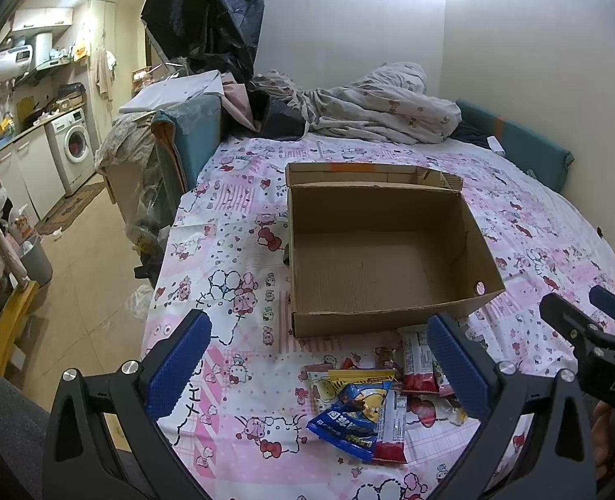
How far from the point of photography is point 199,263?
0.419 meters

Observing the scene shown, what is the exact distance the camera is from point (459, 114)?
99.5 centimetres

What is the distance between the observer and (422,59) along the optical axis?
132.5 cm

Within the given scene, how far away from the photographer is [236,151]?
2.746 ft

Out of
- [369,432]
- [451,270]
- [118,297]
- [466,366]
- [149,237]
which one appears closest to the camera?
[466,366]

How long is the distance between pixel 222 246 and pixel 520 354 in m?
0.542

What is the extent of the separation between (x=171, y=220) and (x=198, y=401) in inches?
22.44

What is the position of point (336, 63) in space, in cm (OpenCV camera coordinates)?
(18.0, -123.3, 136.0)

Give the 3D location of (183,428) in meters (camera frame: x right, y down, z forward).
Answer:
(-0.140, 0.200, 0.208)

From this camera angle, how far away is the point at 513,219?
0.540 meters

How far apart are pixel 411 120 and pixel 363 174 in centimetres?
73.2

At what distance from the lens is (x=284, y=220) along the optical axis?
1.668 ft

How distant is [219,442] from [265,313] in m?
0.188

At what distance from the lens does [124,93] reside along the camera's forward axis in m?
2.243

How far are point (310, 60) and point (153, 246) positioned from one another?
1476 mm

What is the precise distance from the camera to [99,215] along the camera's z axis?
1.439m

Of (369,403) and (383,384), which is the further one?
(383,384)

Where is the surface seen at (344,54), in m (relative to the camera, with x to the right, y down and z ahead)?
(0.234, -1.296, 1.317)

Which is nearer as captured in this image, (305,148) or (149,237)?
(149,237)

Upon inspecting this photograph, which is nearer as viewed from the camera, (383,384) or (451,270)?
(383,384)

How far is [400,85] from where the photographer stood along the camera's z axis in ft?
3.376

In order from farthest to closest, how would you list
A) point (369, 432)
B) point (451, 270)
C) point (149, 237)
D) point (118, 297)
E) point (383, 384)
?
point (118, 297) → point (149, 237) → point (451, 270) → point (383, 384) → point (369, 432)

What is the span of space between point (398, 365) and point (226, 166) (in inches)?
26.03
